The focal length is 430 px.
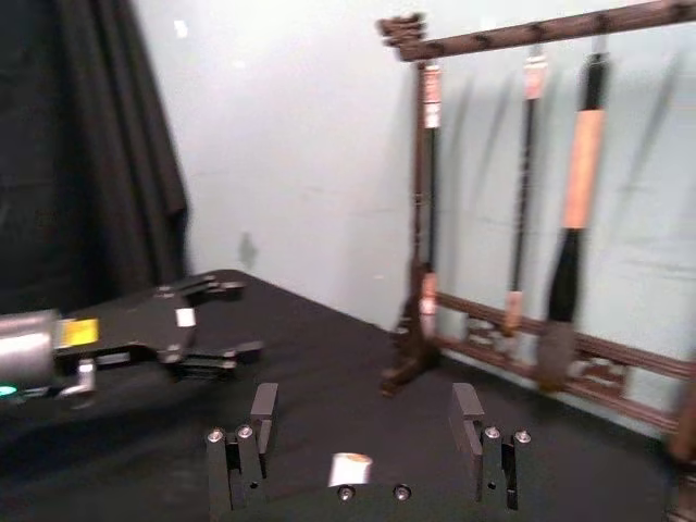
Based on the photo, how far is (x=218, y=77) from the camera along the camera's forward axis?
0.729 m

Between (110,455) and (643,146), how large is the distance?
0.523 metres

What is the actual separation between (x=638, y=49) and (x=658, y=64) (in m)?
0.018

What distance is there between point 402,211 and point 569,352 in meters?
0.254

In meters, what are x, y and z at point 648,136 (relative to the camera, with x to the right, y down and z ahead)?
(0.230, -0.095, 0.322)

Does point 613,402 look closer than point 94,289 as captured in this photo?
Yes

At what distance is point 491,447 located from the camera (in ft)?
0.435

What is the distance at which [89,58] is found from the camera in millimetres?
791

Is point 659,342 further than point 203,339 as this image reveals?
No

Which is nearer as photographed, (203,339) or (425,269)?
(425,269)

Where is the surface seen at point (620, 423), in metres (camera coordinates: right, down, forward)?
(0.253, 0.149, 0.390)

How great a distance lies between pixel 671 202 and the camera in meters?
0.323

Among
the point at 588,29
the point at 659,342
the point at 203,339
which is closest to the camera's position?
the point at 588,29

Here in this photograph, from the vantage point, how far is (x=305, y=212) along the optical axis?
65.9cm

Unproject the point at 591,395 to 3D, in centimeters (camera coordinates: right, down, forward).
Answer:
(20.0, 11.0, 34.7)

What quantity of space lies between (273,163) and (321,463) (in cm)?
46.7

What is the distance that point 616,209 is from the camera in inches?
13.82

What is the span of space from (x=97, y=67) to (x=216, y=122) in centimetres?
26.1

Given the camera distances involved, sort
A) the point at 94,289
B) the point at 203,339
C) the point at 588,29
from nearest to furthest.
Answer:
the point at 588,29
the point at 203,339
the point at 94,289

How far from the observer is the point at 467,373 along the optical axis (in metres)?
0.479

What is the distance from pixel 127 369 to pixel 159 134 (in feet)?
1.797

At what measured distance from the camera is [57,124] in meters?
0.797

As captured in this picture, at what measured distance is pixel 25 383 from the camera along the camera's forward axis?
0.996 ft
